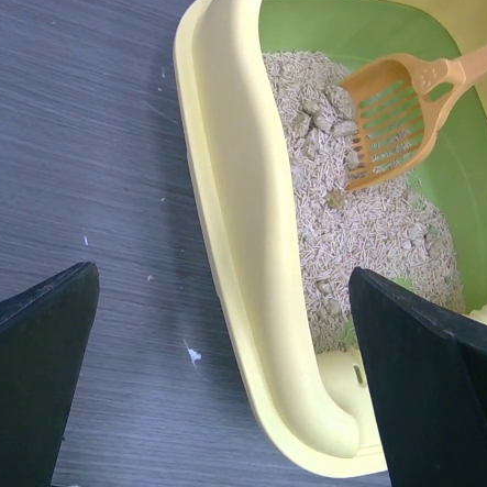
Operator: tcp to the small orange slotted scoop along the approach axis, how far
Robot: 21.5 centimeters.
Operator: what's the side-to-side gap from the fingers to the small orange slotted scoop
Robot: Right by 14.3 centimeters.
